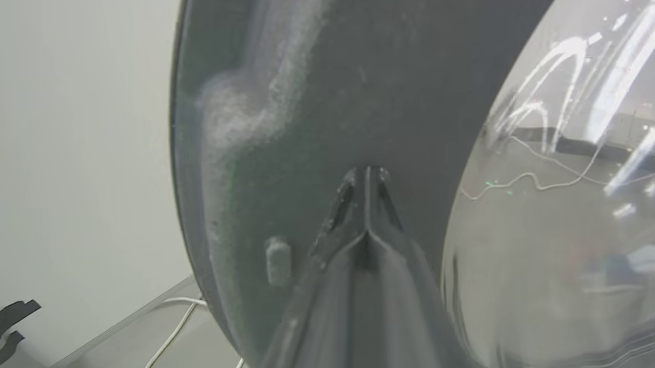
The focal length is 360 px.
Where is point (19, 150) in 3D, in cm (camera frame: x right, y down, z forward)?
(-44.6, -4.9, 55.3)

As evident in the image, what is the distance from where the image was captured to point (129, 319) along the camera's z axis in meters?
0.813

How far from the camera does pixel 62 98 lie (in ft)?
1.798

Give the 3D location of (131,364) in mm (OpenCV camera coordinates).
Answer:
(-397, 367, 790)

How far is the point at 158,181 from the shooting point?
70.5cm

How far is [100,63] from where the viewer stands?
538mm

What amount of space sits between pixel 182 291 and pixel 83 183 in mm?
347

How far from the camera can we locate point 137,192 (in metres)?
0.694

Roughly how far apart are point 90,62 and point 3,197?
0.791 feet

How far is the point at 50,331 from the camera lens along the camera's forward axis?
710 mm

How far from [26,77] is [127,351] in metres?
0.583

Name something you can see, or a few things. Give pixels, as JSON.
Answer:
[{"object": "washing machine door", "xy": [316, 52]}]

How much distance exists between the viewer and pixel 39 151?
1.865ft

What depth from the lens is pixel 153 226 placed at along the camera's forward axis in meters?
0.746
